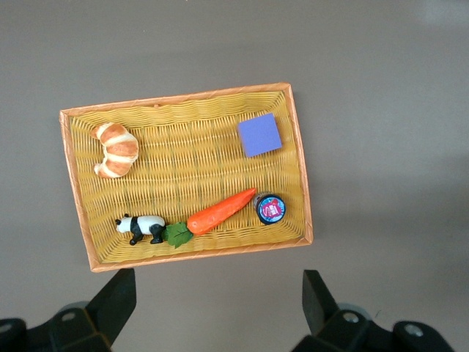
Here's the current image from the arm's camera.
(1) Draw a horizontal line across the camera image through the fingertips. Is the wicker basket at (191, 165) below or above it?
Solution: above
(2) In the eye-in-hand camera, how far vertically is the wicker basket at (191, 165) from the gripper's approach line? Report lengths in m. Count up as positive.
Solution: 0.05
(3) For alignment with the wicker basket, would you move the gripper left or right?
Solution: left
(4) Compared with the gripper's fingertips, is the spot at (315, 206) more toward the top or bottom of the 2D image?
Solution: top
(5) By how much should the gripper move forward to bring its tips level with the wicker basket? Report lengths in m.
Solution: 0.39
